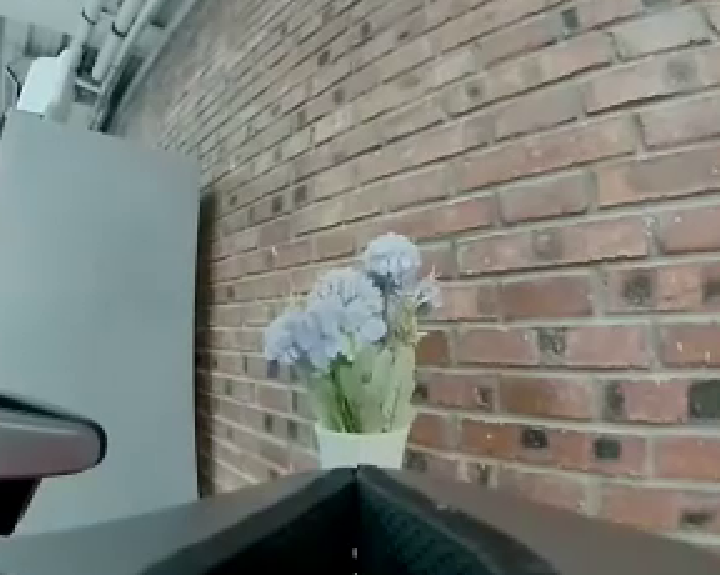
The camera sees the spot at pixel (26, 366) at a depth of 59 cm.
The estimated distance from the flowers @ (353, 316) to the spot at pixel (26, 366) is 73 cm.
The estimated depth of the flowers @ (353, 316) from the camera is 28 cm.
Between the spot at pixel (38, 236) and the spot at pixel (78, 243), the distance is 8 cm.
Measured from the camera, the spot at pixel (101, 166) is 73 cm away.
